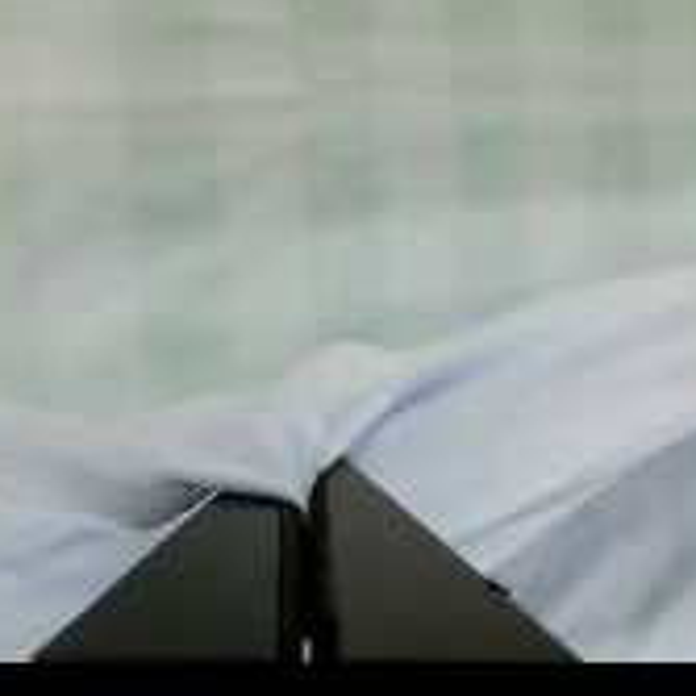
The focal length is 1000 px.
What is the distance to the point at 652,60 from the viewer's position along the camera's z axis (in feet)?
1.67

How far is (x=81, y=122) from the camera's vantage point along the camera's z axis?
1.271 feet

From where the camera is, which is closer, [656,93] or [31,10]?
[31,10]

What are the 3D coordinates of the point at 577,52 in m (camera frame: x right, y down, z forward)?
(0.111, -0.144, 0.487)

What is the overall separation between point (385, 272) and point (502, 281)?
63 millimetres

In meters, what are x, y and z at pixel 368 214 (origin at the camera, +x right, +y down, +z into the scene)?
(0.009, -0.059, 0.444)

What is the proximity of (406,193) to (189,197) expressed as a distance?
0.10m

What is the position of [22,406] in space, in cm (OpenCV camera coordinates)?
(-12.6, 2.3, 38.4)

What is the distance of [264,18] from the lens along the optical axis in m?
0.42

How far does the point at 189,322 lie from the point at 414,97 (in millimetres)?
145

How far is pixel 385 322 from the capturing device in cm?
45.1

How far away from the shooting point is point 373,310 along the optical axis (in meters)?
0.45

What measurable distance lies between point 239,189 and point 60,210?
75 mm

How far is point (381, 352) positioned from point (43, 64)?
0.19m

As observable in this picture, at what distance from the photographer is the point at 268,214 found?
424 mm

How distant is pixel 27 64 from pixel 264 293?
0.430 ft

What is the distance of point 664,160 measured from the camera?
51.5cm

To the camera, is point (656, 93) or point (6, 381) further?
point (656, 93)

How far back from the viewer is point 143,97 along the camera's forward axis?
1.304 feet

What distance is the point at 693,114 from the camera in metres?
0.52

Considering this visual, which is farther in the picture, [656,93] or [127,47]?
[656,93]
